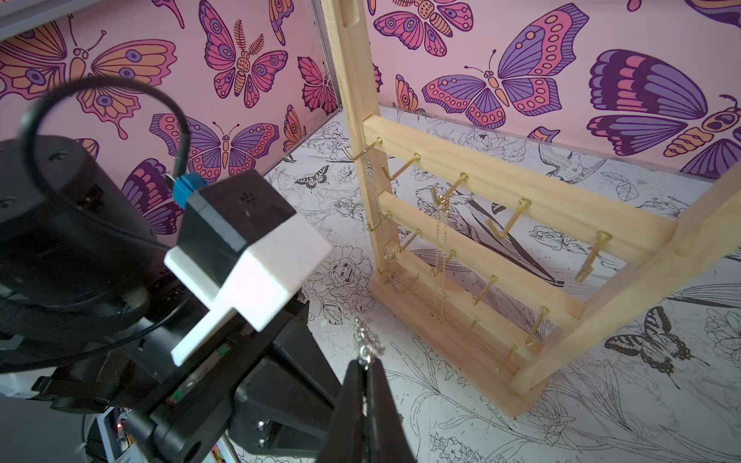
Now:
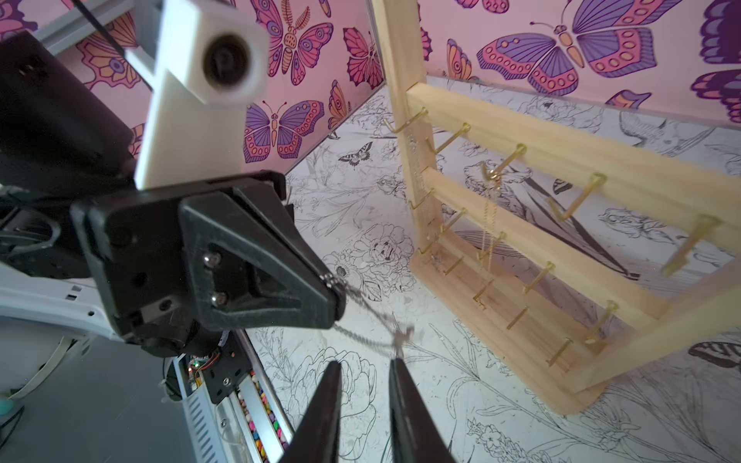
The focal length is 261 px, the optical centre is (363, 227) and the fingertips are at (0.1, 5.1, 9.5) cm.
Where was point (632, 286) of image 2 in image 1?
[559, 292]
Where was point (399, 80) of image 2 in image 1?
[355, 112]
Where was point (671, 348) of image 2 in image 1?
[590, 342]
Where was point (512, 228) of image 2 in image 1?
[460, 246]
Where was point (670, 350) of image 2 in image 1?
[589, 344]
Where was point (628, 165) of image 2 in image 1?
[546, 191]
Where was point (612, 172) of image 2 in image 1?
[534, 197]
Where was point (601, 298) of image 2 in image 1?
[536, 304]
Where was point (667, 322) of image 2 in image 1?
[585, 320]
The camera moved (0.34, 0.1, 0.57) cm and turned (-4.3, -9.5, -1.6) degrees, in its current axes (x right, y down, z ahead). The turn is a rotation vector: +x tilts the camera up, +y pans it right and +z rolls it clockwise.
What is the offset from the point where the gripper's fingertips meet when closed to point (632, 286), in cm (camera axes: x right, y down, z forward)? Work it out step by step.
Same point in image 1: (559, 292)
Lens distortion: small
With the camera's turn undone = (559, 292) rotated by (4.3, 9.5, 1.6) degrees = (630, 287)
Shift in x = 630 - 632 = -2 px, too small to triangulate
Depth ≈ 16.7 cm
Right of the camera ≈ 17.3 cm
Down from the camera ≈ 3.5 cm
From the fingertips = (right, down, depth) - fingertips = (17.3, 3.5, 16.7) - (0.1, 5.1, 9.5) = (17.2, -1.6, 7.2) cm
Between the fingers? no
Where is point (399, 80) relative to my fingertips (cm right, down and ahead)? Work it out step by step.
Same point in image 1: (355, 112)
Lens distortion: small
With the camera's turn undone = (355, 112) rotated by (4.3, 9.5, 1.6) degrees = (403, 87)
Shift in y = 87 - 80 = 7 px, too small to triangulate
Depth ≈ 20.7 cm
Right of the camera ≈ 2.8 cm
Down from the camera ≈ -10.8 cm
From the fingertips = (right, down, depth) - fingertips = (2.8, -10.8, 20.7) - (0.1, 5.1, 9.5) = (2.7, -15.9, 11.2) cm
Between the fingers? no
